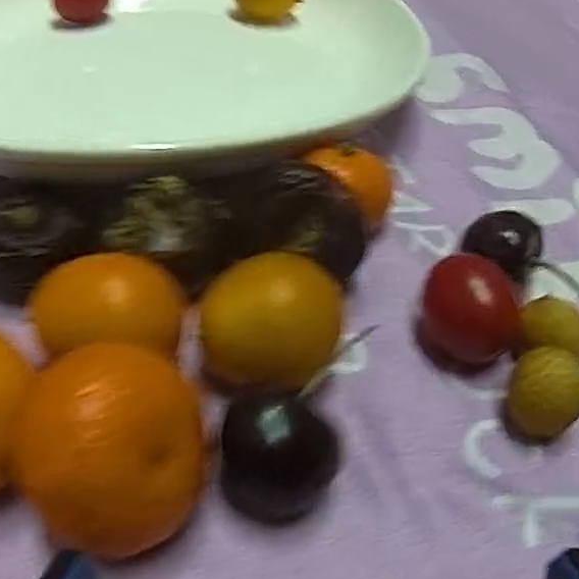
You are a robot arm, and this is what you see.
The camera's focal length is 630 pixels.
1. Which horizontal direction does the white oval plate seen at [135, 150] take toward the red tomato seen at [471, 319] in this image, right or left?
right
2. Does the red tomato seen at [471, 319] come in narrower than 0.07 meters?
yes
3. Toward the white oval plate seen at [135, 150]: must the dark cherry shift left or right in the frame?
left
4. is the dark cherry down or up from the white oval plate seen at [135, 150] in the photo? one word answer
down
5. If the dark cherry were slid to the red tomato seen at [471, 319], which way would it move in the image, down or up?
up
